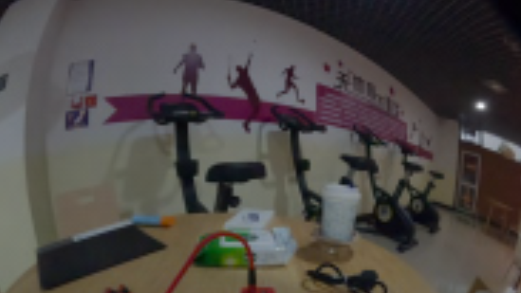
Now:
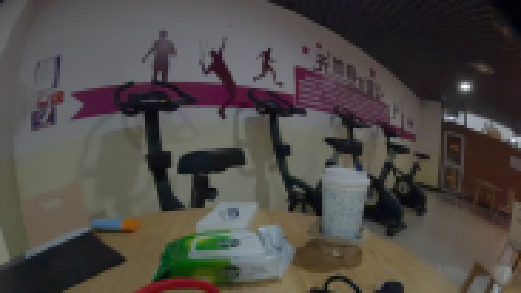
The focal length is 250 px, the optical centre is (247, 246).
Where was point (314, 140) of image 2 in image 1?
[332, 157]
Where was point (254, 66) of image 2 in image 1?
[278, 83]
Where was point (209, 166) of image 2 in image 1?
[233, 177]
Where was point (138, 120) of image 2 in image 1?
[167, 129]
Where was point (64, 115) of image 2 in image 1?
[97, 118]
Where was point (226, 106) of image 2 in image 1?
[250, 120]
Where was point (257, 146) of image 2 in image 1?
[278, 160]
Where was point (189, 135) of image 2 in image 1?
[215, 145]
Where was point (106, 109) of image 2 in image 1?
[138, 116]
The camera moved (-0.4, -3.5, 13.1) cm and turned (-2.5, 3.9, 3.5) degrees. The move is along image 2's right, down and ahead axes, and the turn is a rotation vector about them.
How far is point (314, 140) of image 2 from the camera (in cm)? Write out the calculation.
Match in image 1: (332, 157)
Lens distortion: too large to triangulate
Depth by eye: about 265.7 cm
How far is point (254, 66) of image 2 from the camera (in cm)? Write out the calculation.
Match in image 1: (278, 83)
Lens distortion: too large to triangulate
Depth by eye: about 189.7 cm
